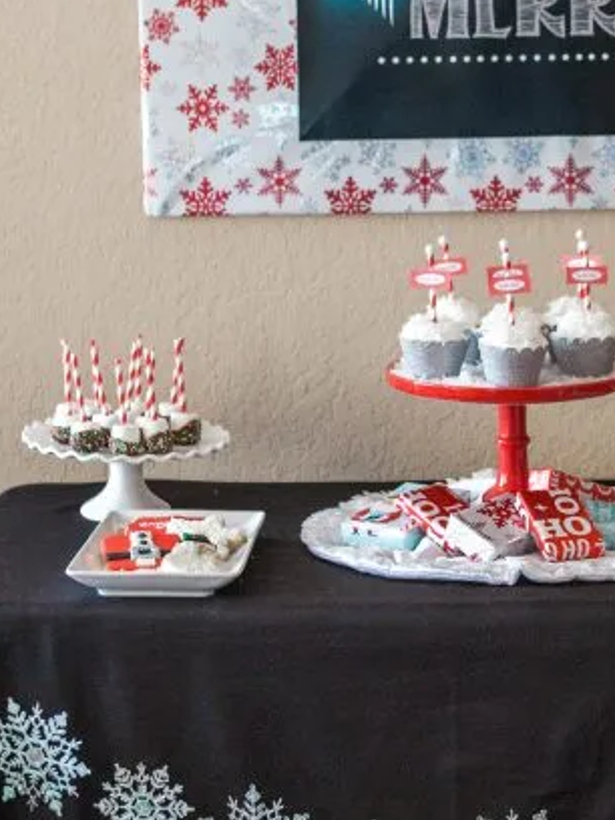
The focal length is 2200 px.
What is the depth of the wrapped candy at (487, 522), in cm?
227.7
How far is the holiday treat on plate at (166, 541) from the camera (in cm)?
224.8
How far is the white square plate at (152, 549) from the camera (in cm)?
219.1
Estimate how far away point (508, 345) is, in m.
2.27
